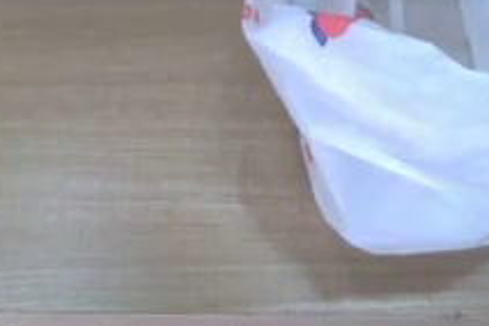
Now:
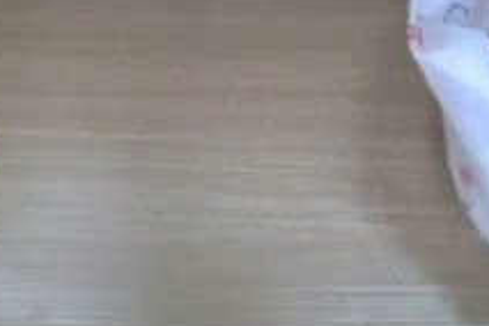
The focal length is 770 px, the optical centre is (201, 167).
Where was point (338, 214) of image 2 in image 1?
[192, 195]
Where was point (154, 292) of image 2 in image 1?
[3, 274]
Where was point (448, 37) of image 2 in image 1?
[274, 15]
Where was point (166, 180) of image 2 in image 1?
[26, 165]
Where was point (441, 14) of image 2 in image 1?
out of view
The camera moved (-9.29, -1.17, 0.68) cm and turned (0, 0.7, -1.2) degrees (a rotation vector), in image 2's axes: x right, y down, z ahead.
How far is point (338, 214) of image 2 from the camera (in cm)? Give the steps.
In image 1: (192, 195)
Lens distortion: small
Corrected for the turn = (192, 195) rotated by (0, -0.7, 1.2) degrees = (182, 195)
Disparity in x = 182 - 338 = -156 px
Pixels from centre = 182 - 201 = -19 px
Depth = (focal length · move right - pixels from centre · move ahead) / disparity = (770 · (-9.29) - (-19) · 0.68) / (-156) = (-7153.3 - (-12.92)) / (-156) = -7140.38 / (-156) = 45.8 cm
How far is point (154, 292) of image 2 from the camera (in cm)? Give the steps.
In image 1: (3, 274)
Lens distortion: small
Corrected for the turn = (3, 274) rotated by (0, -0.7, 1.2) degrees = (-9, 270)
Disparity in x = -9 - 154 = -163 px
Pixels from centre = -9 - 201 = -210 px
Depth = (focal length · move right - pixels from centre · move ahead) / disparity = (770 · (-9.29) - (-210) · 0.68) / (-163) = (-7153.3 - (-142.8)) / (-163) = -7010.5 / (-163) = 43.0 cm
